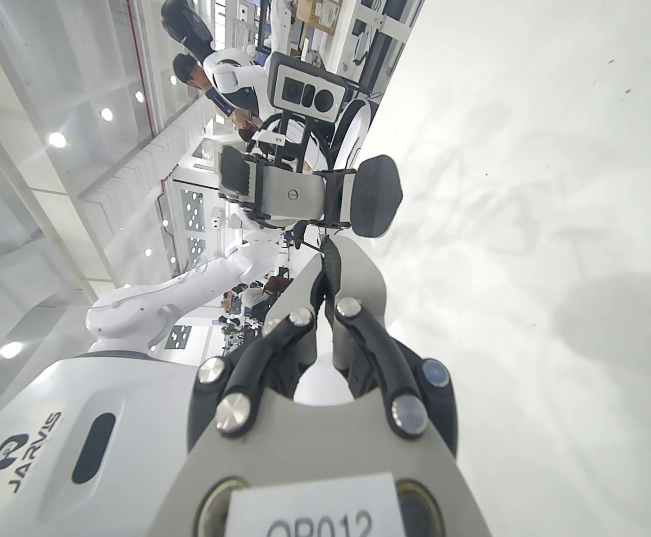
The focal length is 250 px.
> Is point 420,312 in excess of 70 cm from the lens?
no
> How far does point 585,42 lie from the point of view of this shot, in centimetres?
16.6
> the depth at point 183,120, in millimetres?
5001
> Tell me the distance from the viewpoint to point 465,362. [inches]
8.6
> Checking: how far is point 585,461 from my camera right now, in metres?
0.136
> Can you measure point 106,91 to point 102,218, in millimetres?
2068
